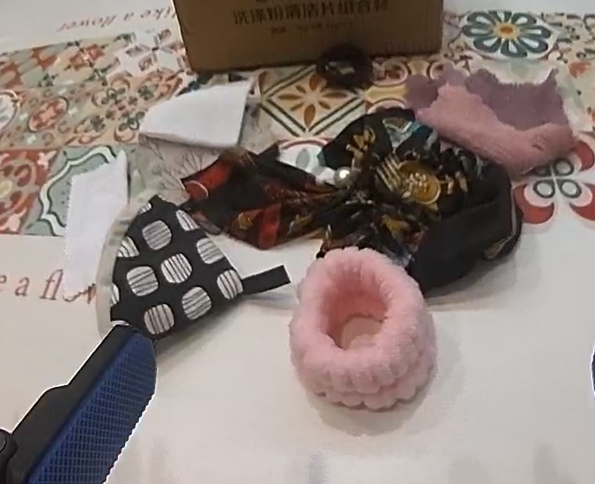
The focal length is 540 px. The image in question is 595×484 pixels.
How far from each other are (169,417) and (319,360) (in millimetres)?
105

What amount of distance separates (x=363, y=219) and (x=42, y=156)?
1.040 feet

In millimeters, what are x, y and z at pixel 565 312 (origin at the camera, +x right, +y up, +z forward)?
(155, -46, 286)

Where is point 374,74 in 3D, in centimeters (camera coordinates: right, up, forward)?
(6.5, 14.5, 44.5)

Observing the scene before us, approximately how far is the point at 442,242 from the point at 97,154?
0.993 feet

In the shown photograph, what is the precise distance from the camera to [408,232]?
0.31 meters

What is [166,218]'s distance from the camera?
0.33 metres

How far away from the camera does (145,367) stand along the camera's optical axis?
0.12m

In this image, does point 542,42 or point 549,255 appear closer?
point 549,255

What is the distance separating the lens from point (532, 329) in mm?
285

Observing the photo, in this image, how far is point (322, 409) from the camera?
0.28 m

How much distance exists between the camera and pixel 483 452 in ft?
0.82

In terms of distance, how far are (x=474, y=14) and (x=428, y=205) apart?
287 mm

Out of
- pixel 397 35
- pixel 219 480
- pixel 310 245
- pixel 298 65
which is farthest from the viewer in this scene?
pixel 298 65

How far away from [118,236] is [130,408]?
21.8 cm

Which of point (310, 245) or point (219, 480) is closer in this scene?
point (219, 480)

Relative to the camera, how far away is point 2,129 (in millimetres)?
495

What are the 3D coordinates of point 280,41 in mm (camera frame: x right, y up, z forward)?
(-18, 174, 446)

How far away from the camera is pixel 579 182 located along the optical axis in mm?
340

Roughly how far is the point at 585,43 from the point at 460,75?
6.36 inches

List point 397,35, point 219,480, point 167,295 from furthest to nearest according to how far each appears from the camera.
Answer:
point 397,35 > point 167,295 > point 219,480

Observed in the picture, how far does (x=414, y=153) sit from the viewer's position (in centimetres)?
31.9
